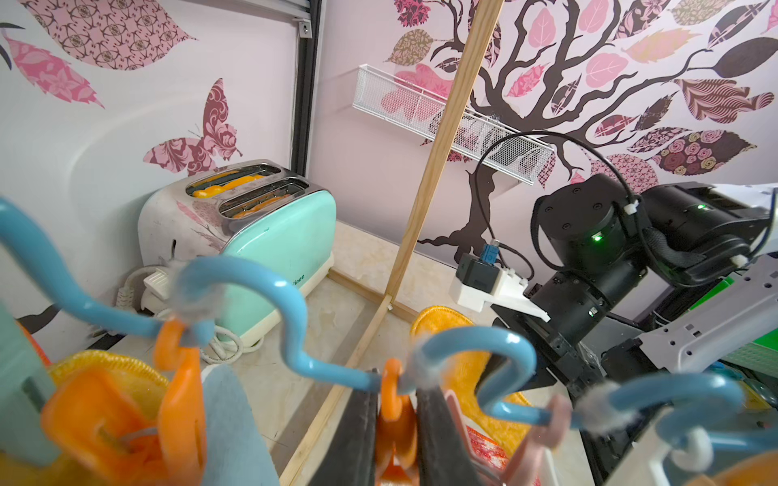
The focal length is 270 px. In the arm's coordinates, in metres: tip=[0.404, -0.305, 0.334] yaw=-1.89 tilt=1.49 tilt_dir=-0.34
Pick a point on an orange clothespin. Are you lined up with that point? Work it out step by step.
Orange clothespin: pixel (393, 420)
Going straight down, the gripper lands at: (392, 386)
Error right in the picture ~ -0.002 m
Error up in the picture ~ -0.015 m
Picture right, in the arm's axes = (cos(yaw), sin(yaw)) = (cos(-1.89), sin(-1.89)) = (-0.314, -0.949)
Picture up, in the arm's axes = (-sin(yaw), cos(yaw)) = (0.949, -0.314)
Move = error right * picture right + error up * picture up = -0.002 * (-0.314, -0.949) + (-0.015) * (0.949, -0.314) = (-0.014, 0.007) m
Goal = tip + move = (0.404, -0.305) + (-0.014, 0.007) = (0.390, -0.298) m
Distance to move = sqrt((-0.014)**2 + 0.007**2) = 0.016 m
Lined up (within 0.02 m)? 0.016 < 0.02, so yes
